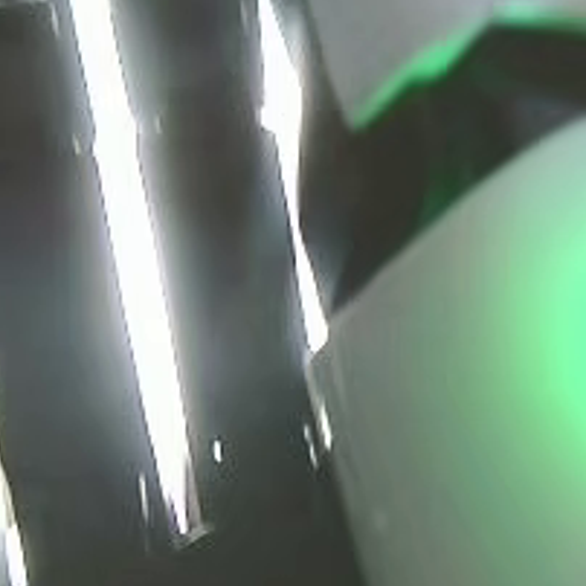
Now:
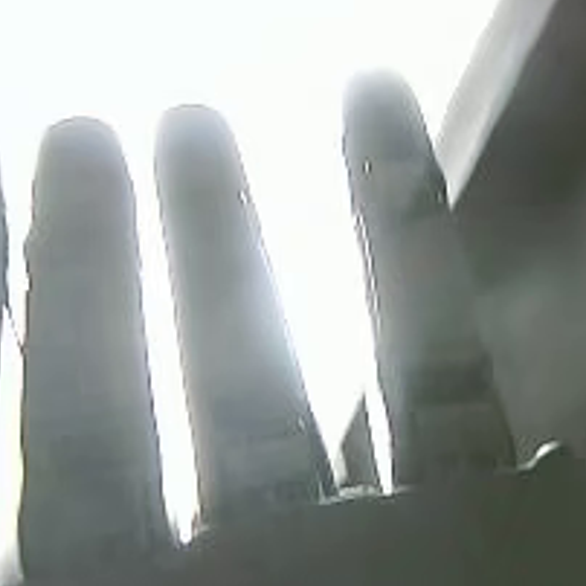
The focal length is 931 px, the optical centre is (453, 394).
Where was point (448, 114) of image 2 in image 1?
out of view
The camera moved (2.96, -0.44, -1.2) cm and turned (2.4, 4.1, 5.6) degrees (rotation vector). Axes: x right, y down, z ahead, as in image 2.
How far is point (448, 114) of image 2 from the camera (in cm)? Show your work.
Match in image 1: out of view, so can't triangulate
Estimated depth ≈ 65.7 cm
